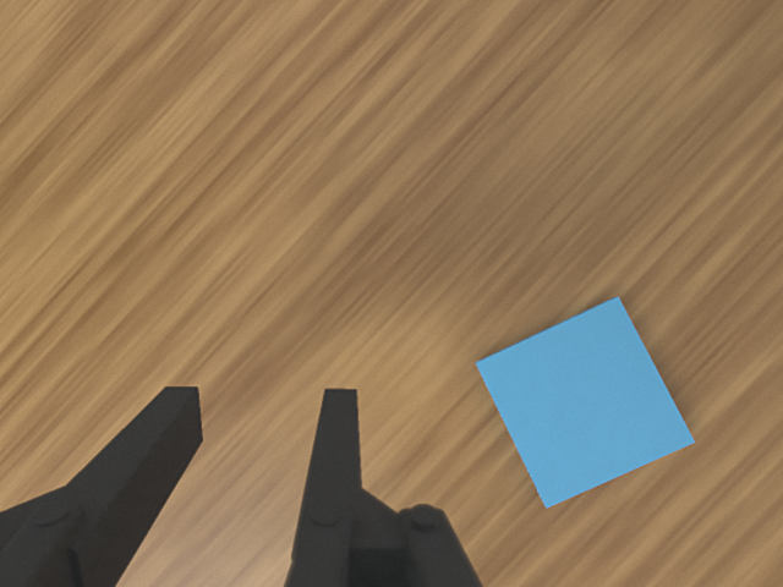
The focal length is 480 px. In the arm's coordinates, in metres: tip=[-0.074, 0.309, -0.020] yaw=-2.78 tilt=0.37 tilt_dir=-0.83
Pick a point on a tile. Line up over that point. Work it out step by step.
Tile: at (584, 402)
Spot straight below the gripper: (311, 390)
Offset right in the picture ≈ 0.092 m
Offset up in the picture ≈ 0.000 m
Picture right, in the arm's axes = (cos(yaw), sin(yaw)) = (cos(-2.78), sin(-2.78)) = (-0.935, -0.354)
Picture up, in the arm's axes = (-sin(yaw), cos(yaw)) = (0.354, -0.935)
Move = offset right · picture right + offset up · picture up = 0.092 · (-0.935, -0.354) + 0.000 · (0.354, -0.935) = (-0.086, -0.033) m
Target = tip + move = (-0.074, 0.309) + (-0.086, -0.033) = (-0.160, 0.276) m
Distance to move = √((-0.086)² + (-0.033)²) = 0.092 m
Lined up to begin with (within 0.02 m)? 0.092 ≥ 0.02, so no
